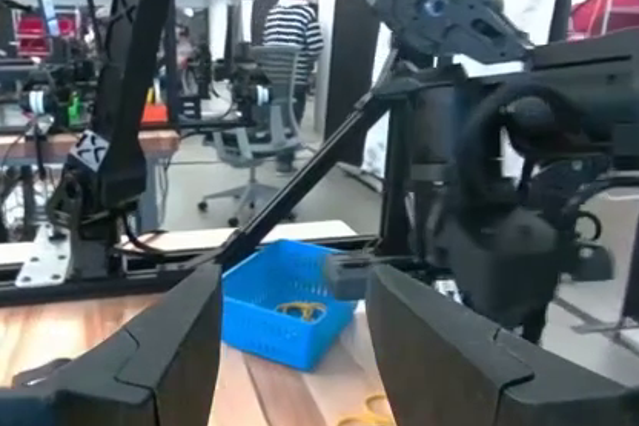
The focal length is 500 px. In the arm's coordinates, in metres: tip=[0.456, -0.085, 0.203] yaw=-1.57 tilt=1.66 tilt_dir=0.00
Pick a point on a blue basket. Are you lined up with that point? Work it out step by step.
Blue basket: pixel (288, 299)
Spot straight below the gripper: below the picture
Gap right in the picture ≈ 0.025 m
Gap up in the picture ≈ 0.403 m
Picture right, in the arm's axes = (cos(yaw), sin(yaw)) = (cos(-1.57), sin(-1.57)) = (0.001, -1.000)
Picture up, in the arm's axes = (-sin(yaw), cos(yaw)) = (1.000, 0.001)
Move = gap right × picture right + gap up × picture up = 0.025 × (0.001, -1.000) + 0.403 × (1.000, 0.001) = (0.403, -0.025) m
Target = tip + move = (0.456, -0.085) + (0.403, -0.025) = (0.859, -0.110) m
Length of the move = √(0.403² + (-0.025)²) = 0.404 m
Lined up (within 0.02 m)? 0.404 ≥ 0.02, so no
